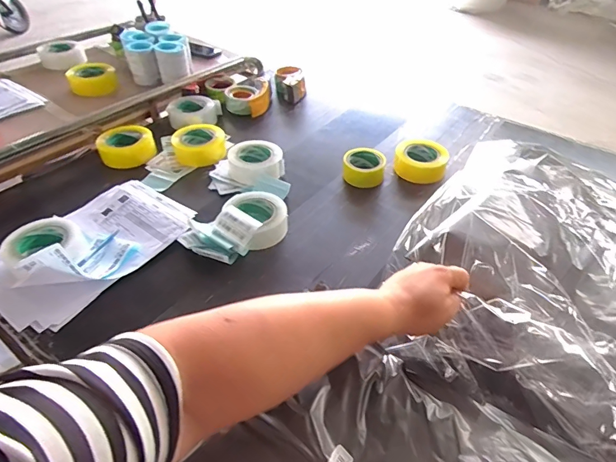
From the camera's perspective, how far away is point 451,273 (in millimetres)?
461

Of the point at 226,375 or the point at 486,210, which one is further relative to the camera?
the point at 486,210

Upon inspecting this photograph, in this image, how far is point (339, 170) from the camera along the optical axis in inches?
37.34

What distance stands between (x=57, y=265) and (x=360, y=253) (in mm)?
478

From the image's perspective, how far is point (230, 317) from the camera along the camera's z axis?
1.098ft

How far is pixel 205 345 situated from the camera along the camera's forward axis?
1.051 feet

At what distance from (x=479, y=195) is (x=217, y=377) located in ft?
1.79

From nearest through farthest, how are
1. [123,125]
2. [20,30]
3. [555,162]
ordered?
[555,162] → [123,125] → [20,30]

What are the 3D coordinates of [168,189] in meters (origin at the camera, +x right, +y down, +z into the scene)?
(-0.270, -0.082, 0.845)

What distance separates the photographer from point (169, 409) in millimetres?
299

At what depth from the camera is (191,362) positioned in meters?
0.32

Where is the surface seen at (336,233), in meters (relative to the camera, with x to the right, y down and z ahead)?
(0.057, 0.005, 0.811)

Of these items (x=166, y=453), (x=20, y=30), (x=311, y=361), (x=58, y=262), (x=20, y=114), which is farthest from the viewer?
(x=20, y=30)

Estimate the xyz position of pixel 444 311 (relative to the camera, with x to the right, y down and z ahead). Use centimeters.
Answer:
(14.5, 8.6, 43.5)

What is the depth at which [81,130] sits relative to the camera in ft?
2.72

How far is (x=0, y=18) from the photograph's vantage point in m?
1.07

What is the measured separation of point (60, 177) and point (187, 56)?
0.40 metres

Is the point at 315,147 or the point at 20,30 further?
the point at 20,30

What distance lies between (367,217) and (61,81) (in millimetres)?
714

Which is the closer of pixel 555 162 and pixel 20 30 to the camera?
pixel 555 162

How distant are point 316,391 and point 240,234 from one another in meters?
0.35

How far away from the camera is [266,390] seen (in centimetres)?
35.2

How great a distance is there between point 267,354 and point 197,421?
0.228 feet
